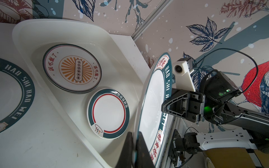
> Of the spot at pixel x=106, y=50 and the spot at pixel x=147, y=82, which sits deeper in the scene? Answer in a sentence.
Ranking the spot at pixel x=106, y=50 and the spot at pixel x=147, y=82 by depth, the farther comes out as the spot at pixel x=106, y=50.
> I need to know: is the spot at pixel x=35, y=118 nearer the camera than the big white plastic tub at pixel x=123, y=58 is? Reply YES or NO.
YES
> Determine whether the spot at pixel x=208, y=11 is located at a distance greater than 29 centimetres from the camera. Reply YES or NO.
YES
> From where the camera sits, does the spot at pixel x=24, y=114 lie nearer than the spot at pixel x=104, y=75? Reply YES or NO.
YES
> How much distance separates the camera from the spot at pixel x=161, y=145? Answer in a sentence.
Looking through the camera, the spot at pixel x=161, y=145 is about 18.6 centimetres away.
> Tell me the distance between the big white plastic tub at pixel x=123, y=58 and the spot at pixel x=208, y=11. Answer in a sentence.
The spot at pixel x=208, y=11 lies at a distance from the big white plastic tub at pixel x=123, y=58 of about 56.5 centimetres.
